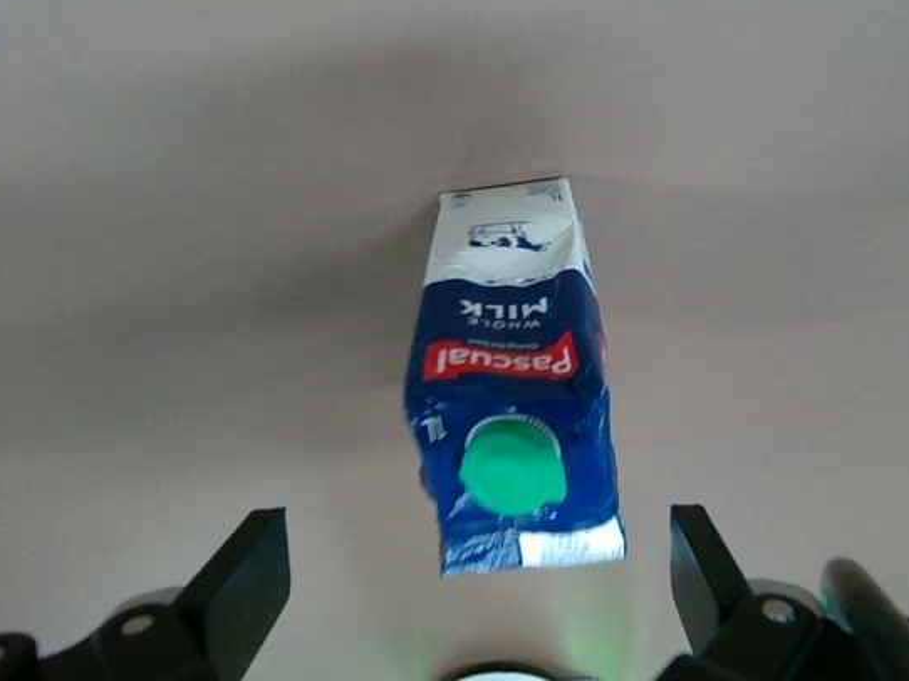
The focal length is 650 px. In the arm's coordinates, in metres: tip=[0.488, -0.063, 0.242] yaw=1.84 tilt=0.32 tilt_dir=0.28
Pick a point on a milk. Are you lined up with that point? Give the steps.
Milk: at (510, 378)
Going straight down, the gripper lands at: (488, 337)
Error right in the image ≈ 0.008 m
Error up in the image ≈ -0.005 m
Image right, in the arm's axes = (cos(yaw), sin(yaw)) = (cos(1.84), sin(1.84)) = (-0.266, 0.964)
Image up, in the arm's axes = (-sin(yaw), cos(yaw)) = (-0.964, -0.266)
Move = error right × image right + error up × image up = 0.008 × (-0.266, 0.964) + (-0.005) × (-0.964, -0.266) = (0.003, 0.009) m
Goal = tip + move = (0.488, -0.063) + (0.003, 0.009) = (0.491, -0.054) m
Distance to move = √(0.003² + 0.009²) = 0.009 m
Lined up (within 0.02 m)? 0.009 < 0.02, so yes
